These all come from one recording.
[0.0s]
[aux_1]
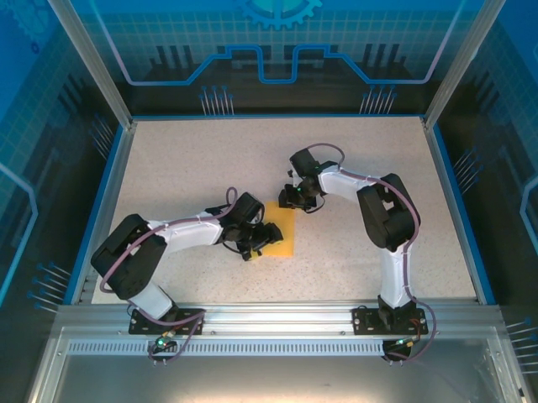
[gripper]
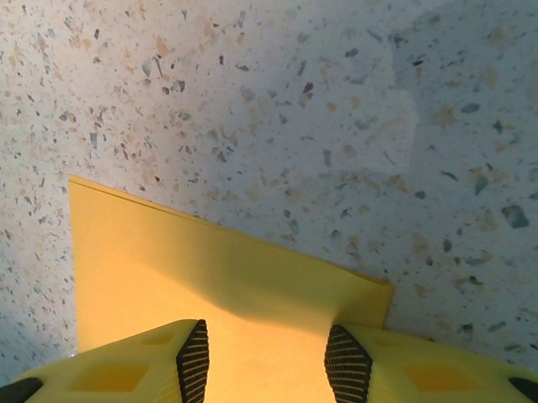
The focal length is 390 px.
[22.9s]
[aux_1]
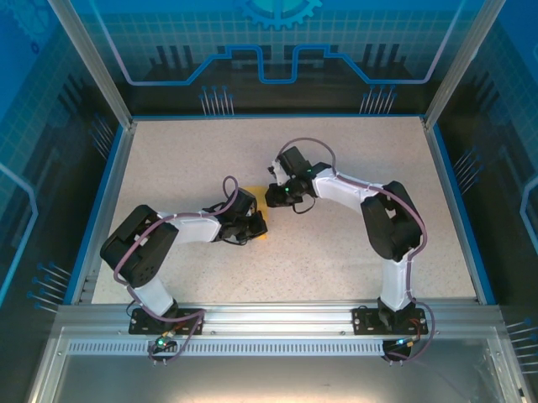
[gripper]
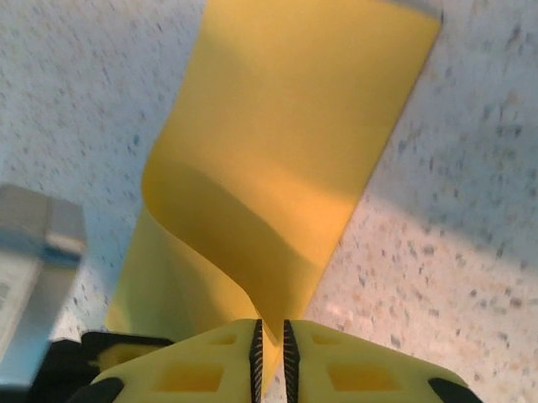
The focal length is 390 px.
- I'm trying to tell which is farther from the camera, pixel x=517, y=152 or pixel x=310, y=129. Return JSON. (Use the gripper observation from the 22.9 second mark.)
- {"result": "pixel x=310, y=129"}
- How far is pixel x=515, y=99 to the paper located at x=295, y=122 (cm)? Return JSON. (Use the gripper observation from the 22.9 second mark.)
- {"result_cm": 7.2}
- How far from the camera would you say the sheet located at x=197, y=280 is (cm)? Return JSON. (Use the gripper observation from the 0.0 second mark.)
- {"result_cm": 10.5}
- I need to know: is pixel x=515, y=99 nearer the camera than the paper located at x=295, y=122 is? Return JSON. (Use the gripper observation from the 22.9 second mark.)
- {"result": true}
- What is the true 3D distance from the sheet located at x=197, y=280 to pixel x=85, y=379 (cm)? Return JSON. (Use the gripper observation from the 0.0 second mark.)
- {"result_cm": 4.2}
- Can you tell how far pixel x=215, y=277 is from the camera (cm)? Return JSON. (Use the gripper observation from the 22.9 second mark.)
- {"result_cm": 17.2}
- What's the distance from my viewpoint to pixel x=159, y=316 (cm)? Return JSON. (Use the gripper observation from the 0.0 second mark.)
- {"result_cm": 11.5}
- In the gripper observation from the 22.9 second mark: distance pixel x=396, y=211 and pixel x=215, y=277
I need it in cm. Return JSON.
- {"result_cm": 8.3}
